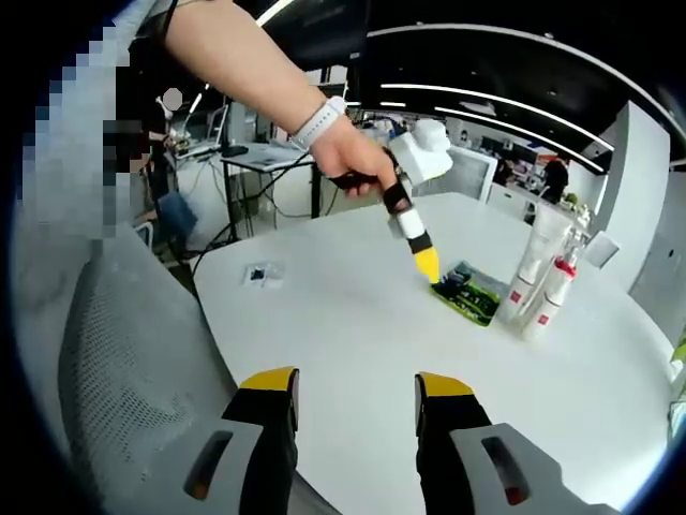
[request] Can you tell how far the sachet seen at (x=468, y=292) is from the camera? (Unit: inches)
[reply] Approximately 13.4 in.
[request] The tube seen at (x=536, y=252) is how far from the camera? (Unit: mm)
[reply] Approximately 247 mm.
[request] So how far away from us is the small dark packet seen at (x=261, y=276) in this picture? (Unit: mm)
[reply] Approximately 329 mm.
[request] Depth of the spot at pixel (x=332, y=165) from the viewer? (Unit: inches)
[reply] Approximately 9.4 in.
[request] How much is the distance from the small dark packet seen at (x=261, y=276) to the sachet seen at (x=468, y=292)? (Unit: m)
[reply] Approximately 0.334 m.
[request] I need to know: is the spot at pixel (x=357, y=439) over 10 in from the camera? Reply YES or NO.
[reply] NO.
